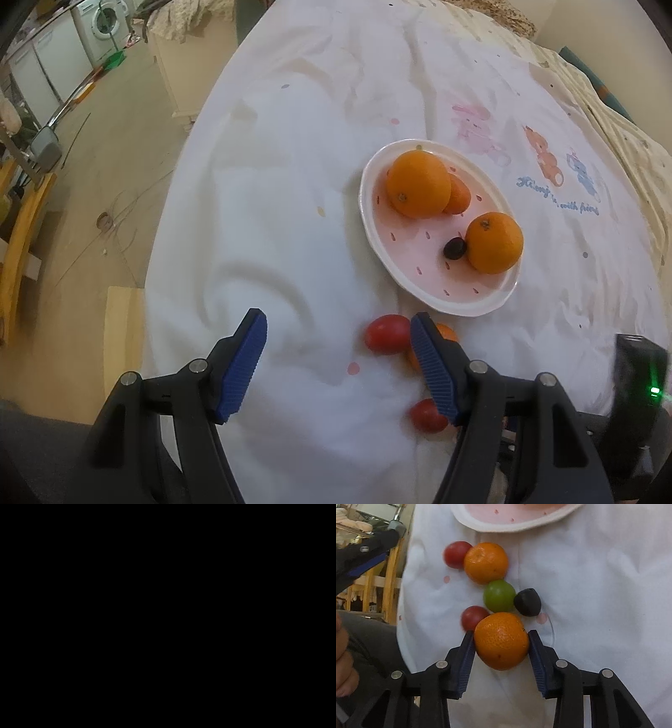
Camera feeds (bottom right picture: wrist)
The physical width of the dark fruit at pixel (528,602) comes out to 2.2 centimeters.
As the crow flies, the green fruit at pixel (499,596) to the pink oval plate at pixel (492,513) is 11.1 centimeters.
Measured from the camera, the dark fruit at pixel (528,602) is 13.0 centimeters away.
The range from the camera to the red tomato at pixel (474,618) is 14.6 centimeters.
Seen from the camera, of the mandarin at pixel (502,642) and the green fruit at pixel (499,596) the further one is the green fruit.
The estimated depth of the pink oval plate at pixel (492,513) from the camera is 17.8 centimeters.
